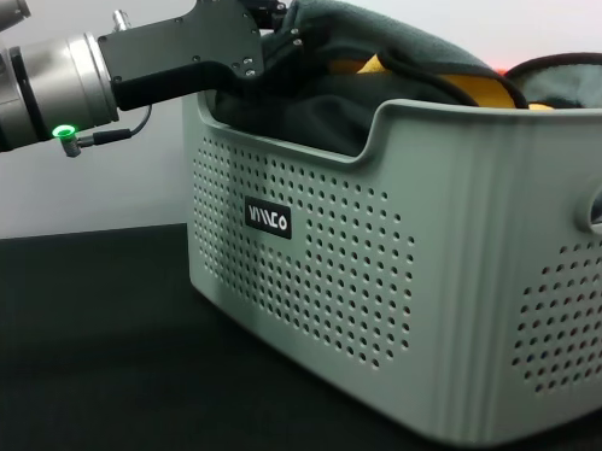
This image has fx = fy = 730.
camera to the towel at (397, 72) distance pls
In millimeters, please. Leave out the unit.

452

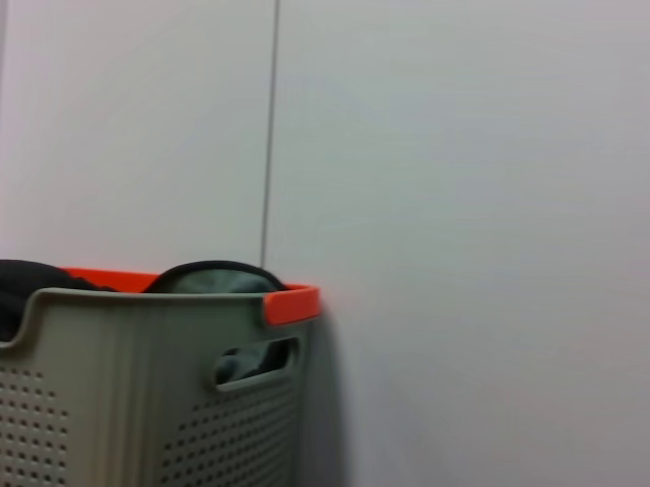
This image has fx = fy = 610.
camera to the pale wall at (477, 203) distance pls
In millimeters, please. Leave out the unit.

522

